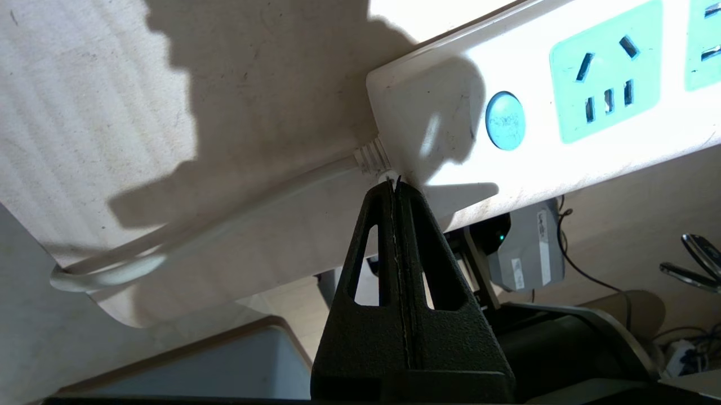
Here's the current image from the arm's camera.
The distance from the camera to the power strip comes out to 11.9 cm.
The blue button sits 12.3 cm from the camera.
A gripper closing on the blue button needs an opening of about 1.4 cm.
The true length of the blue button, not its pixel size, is 2.0 cm.
